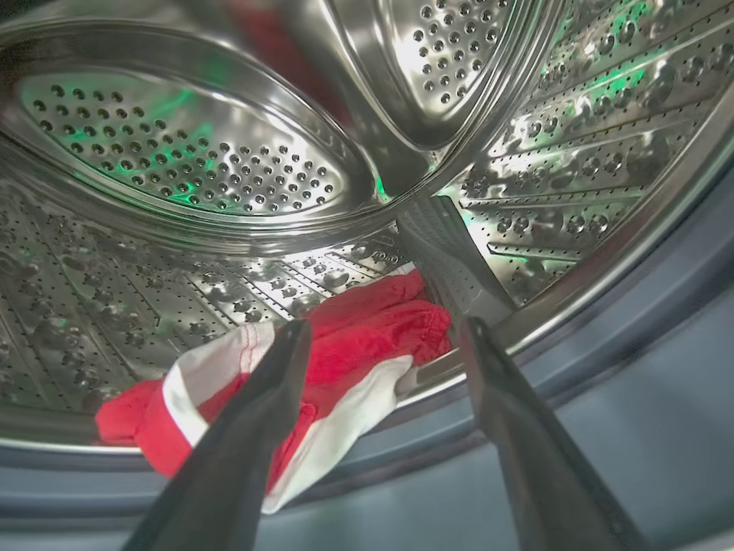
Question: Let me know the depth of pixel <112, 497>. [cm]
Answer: 14.3 cm

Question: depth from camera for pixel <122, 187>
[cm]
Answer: 37.9 cm

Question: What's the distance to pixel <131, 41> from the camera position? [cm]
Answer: 30.1 cm

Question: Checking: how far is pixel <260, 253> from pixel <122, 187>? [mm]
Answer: 147 mm

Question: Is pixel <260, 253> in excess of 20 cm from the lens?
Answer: Yes

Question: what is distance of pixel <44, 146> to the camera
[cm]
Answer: 34.8 cm

